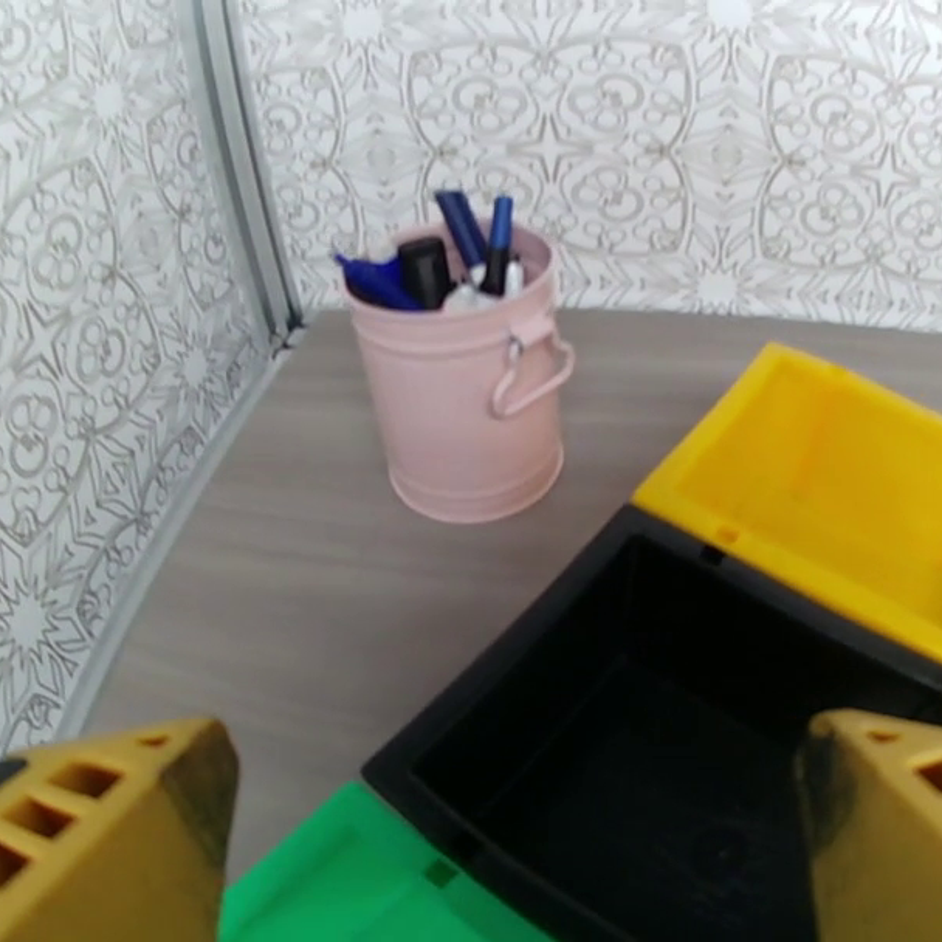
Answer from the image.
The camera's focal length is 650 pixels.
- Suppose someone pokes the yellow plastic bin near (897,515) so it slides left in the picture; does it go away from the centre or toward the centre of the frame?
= toward the centre
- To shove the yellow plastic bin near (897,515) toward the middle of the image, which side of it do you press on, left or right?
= right
